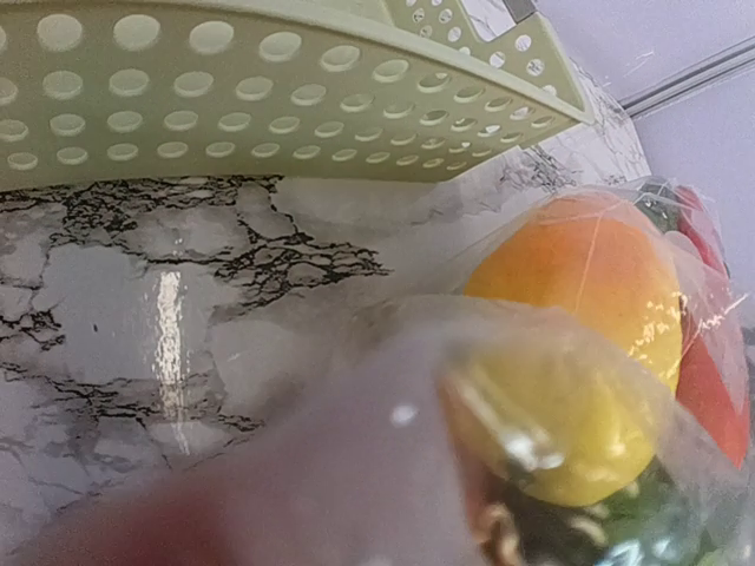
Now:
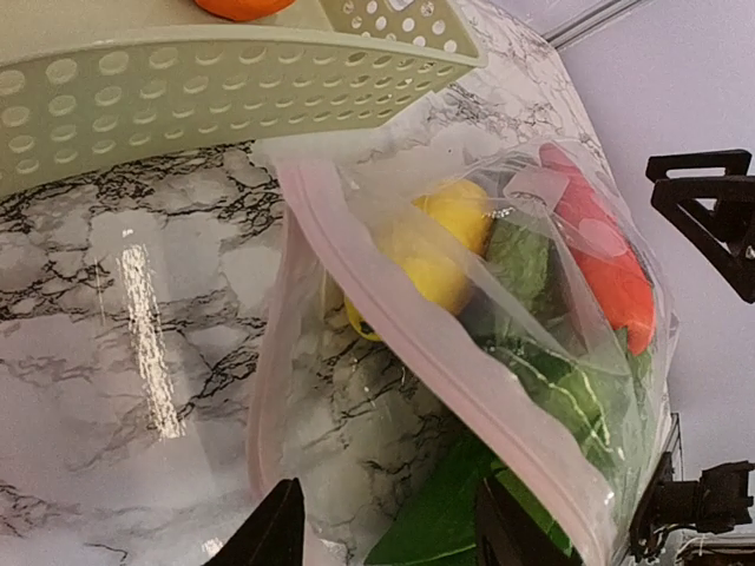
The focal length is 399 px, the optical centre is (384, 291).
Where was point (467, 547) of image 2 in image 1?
out of view
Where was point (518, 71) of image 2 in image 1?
[596, 137]
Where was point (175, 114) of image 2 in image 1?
[164, 127]
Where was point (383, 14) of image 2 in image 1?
[468, 44]
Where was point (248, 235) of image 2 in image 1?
[252, 304]
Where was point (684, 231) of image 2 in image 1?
moved
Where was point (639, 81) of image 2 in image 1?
[714, 162]
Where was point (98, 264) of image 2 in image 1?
[48, 312]
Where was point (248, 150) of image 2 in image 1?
[272, 188]
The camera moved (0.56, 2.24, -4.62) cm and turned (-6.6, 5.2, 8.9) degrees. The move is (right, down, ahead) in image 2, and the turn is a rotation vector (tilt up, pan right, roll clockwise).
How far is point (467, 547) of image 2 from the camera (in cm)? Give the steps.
In image 1: out of view, so can't triangulate
Depth by eye: about 12.8 cm
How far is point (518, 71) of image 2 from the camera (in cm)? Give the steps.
In image 1: (596, 137)
Lens distortion: too large to triangulate
Depth by eye: about 42.0 cm
